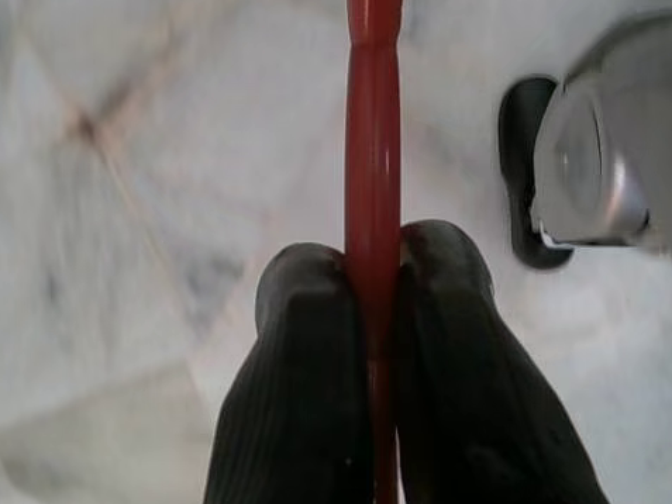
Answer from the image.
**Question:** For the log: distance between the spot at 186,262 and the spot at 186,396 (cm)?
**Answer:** Around 16.6 centimetres.

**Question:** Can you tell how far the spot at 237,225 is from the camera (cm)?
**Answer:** 63.9 centimetres or so.

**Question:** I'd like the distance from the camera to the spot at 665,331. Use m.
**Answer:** That's 0.574 metres.

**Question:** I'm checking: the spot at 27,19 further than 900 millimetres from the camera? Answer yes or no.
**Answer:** No

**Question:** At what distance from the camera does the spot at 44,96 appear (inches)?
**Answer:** It's 25.3 inches away.

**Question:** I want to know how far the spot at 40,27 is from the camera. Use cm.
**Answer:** 62.4 centimetres from the camera.

